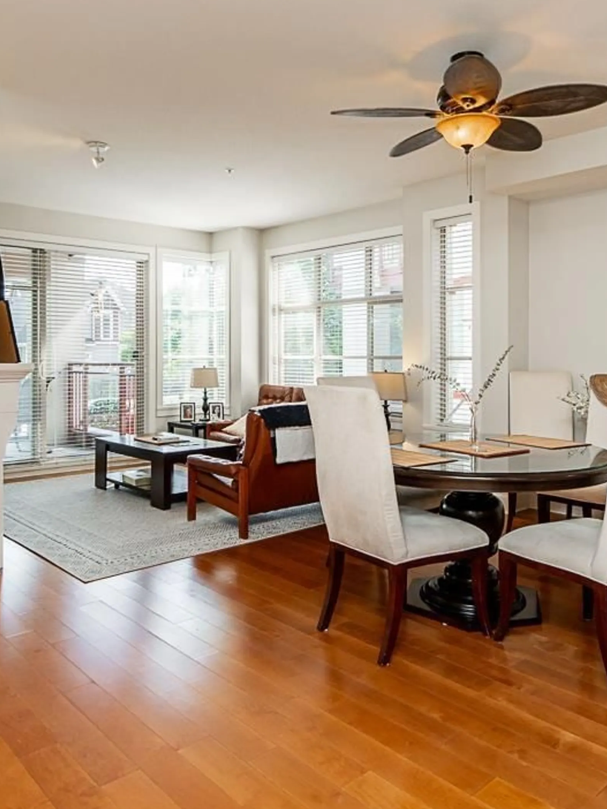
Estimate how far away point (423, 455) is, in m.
3.01
